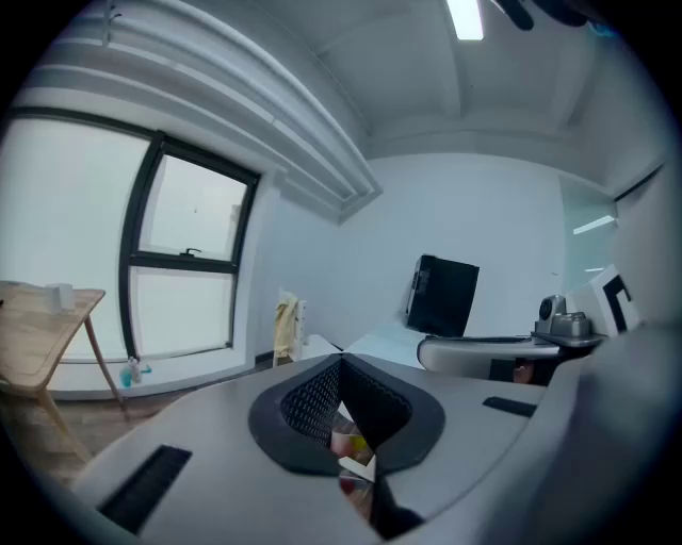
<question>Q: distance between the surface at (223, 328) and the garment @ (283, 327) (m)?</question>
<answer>Looks like 0.925m.</answer>
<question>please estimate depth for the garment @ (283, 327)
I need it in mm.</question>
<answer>The depth is 898mm.</answer>
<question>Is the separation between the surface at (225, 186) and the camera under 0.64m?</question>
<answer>no</answer>
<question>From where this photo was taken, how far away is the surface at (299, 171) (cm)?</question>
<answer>That's 138.7cm.</answer>
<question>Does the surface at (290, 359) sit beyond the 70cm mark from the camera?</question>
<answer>yes</answer>
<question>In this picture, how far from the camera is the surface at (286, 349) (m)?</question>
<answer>0.902m, roughly.</answer>
